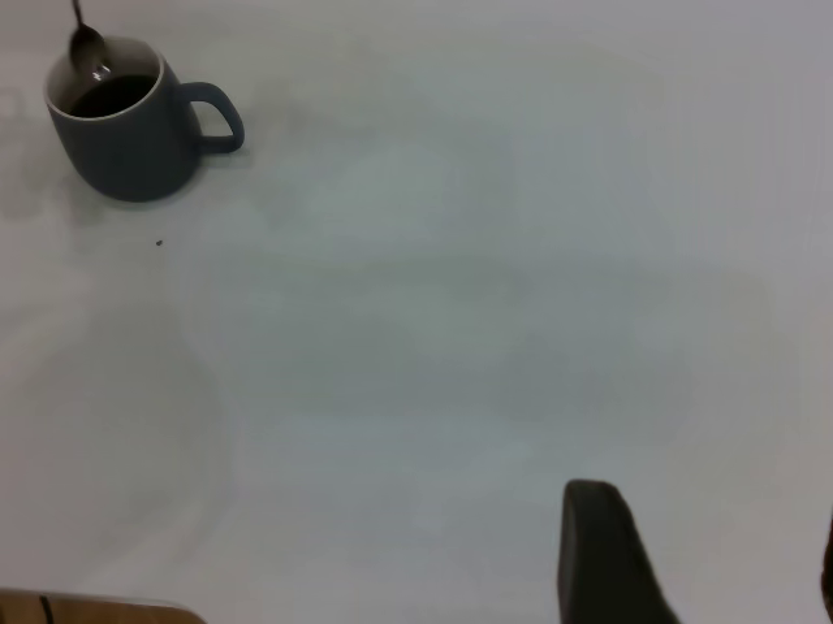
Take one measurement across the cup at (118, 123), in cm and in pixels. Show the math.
Actual size ≈ 9.4 cm
Endpoints: (69, 157), (180, 83)
Size in pixels = √((180 - 69)² + (157 - 83)²) = 133 px
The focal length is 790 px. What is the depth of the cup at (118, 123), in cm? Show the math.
Distance = focal length · actual size / size in pixels = 790 · 9.4 / 133 = 55.8 cm
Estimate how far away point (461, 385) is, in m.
0.52
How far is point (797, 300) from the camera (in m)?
0.55
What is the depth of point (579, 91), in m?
0.64
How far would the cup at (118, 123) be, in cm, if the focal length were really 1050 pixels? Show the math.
Distance = focal length · actual size / size in pixels = 1050 · 9.4 / 133 = 74.2 cm
